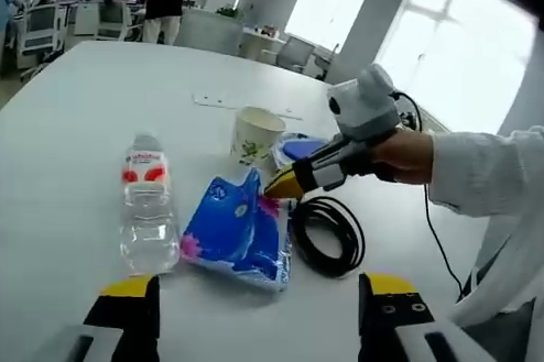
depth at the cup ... 0.290 meters
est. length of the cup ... 0.089 meters
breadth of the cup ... 0.059 meters
